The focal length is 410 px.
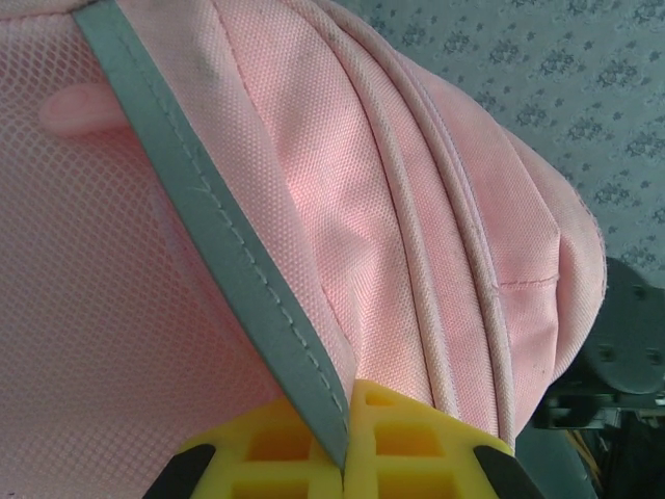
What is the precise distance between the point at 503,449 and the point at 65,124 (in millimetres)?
99

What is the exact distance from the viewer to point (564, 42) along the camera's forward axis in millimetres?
625

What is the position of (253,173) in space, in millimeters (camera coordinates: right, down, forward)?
(-17, -15, 81)

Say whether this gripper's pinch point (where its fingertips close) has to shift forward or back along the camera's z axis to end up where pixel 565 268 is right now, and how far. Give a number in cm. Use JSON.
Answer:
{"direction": "forward", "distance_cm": 4.5}

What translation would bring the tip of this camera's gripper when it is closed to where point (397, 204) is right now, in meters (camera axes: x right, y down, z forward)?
(0.015, -0.047, 0.017)

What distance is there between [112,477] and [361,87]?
11.1 centimetres

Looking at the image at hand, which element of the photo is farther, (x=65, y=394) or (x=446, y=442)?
(x=65, y=394)

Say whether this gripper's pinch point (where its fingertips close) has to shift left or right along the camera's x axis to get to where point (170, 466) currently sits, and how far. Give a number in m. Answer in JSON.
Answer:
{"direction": "left", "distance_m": 0.025}

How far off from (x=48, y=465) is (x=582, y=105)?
0.766 metres

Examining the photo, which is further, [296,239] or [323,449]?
[296,239]

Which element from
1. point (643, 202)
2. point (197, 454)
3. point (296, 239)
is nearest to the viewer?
point (197, 454)

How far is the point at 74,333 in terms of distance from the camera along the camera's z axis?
87 millimetres

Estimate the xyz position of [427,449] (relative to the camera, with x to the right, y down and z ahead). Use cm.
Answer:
(1.5, 3.4, 6.9)

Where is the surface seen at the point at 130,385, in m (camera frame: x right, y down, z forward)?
(-0.045, 0.029, 0.088)

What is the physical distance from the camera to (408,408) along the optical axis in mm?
75

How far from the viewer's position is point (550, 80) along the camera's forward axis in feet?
2.150

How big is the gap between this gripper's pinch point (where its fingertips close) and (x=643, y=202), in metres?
0.735

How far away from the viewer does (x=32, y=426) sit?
87 millimetres

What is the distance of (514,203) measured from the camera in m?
0.128

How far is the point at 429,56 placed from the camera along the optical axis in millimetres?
761

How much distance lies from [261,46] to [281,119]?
0.059 ft

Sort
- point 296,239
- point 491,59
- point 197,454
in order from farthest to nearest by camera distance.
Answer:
point 491,59 → point 296,239 → point 197,454

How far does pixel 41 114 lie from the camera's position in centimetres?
8.1

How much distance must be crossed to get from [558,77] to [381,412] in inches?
28.96

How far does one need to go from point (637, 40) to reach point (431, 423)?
726 millimetres

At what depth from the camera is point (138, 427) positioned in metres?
0.088

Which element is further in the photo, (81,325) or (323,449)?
(81,325)
